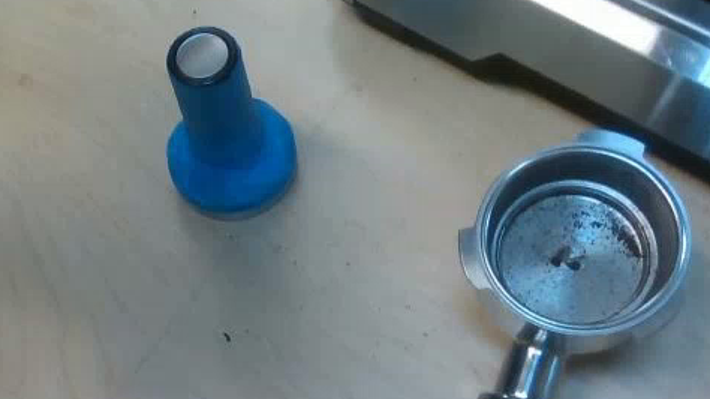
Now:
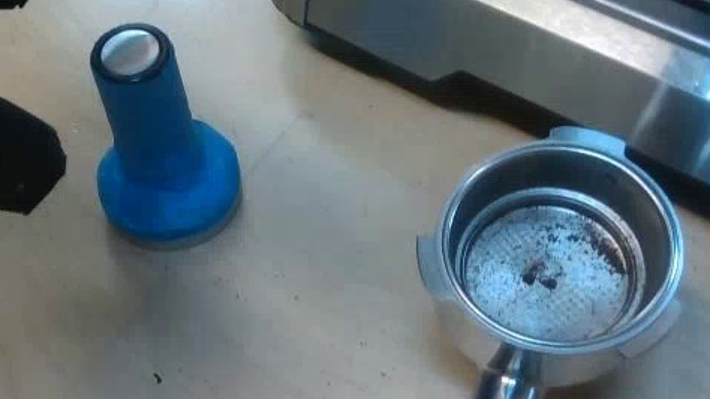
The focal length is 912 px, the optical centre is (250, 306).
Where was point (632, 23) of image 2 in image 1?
[659, 19]
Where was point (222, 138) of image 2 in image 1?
[280, 117]
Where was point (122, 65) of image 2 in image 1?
[195, 68]
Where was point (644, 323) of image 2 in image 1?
[653, 309]
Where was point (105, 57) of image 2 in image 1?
[180, 60]
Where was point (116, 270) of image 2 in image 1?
[186, 239]
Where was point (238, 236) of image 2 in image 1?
[295, 206]
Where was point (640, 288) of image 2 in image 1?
[652, 273]
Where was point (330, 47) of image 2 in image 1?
[378, 22]
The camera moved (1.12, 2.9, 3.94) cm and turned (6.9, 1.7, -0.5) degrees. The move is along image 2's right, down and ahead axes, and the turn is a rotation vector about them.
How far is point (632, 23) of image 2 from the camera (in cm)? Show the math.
Match in image 1: (659, 19)
Lens distortion: small
Without the rotation = (659, 19) rotated by (-6.9, -1.7, 0.5) degrees = (617, 142)
Disparity in y = 142 - 23 = 119 px
Pixels from centre = 142 - 306 = -164 px
Depth = (focal length × move down - pixels from centre × move ahead) / disparity = (912 × 2.9 - (-164) × 3.94) / 119 = (2644.8 - (-646.16)) / 119 = 3290.96 / 119 = 27.7 cm
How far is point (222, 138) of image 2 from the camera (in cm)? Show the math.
Match in image 1: (280, 117)
Lens distortion: small
Without the rotation = (280, 117) rotated by (-6.9, -1.7, 0.5) degrees = (254, 230)
Disparity in y = 230 - 138 = 92 px
Pixels from centre = 230 - 306 = -76 px
Depth = (focal length × move down - pixels from centre × move ahead) / disparity = (912 × 2.9 - (-76) × 3.94) / 92 = (2644.8 - (-299.44)) / 92 = 2944.24 / 92 = 32.0 cm
